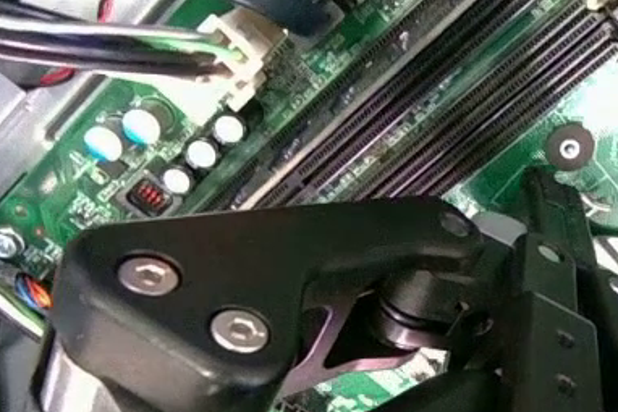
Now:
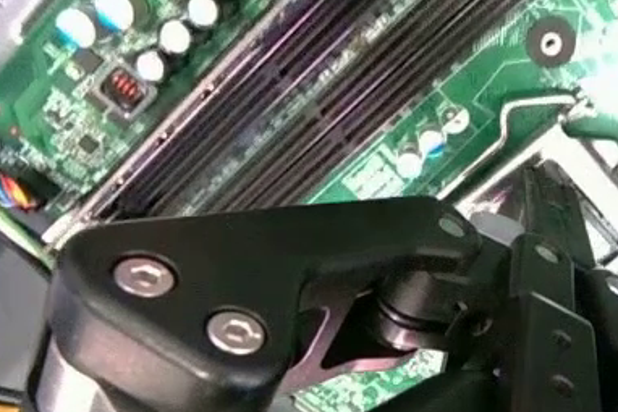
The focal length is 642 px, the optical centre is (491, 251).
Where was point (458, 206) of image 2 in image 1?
hidden
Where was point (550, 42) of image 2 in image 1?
[569, 147]
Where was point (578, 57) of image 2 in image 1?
[596, 160]
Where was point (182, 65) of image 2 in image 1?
[207, 174]
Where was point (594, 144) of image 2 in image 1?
[610, 241]
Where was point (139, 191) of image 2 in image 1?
hidden
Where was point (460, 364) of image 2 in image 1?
on the gripper
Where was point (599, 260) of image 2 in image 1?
hidden
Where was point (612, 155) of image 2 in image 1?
out of view
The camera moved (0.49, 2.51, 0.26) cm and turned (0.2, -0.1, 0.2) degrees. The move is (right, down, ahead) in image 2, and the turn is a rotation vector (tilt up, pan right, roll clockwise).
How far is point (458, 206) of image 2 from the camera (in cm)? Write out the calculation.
Match in image 1: hidden, so can't triangulate
Depth by eye: about 16.7 cm
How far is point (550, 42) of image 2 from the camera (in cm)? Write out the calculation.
Match in image 1: (569, 147)
Lens distortion: small
With the camera's turn undone = (569, 147) rotated by (-0.2, 0.1, -0.2) degrees = (570, 149)
Shift in y = 149 - 42 = 107 px
Pixels from centre = 149 - 251 = -102 px
Depth = (focal length * move down - pixels from centre * move ahead) / shift = (642 * 2.51 - (-102) * 0.26) / 107 = (1611.42 - (-26.52)) / 107 = 1637.94 / 107 = 15.3 cm
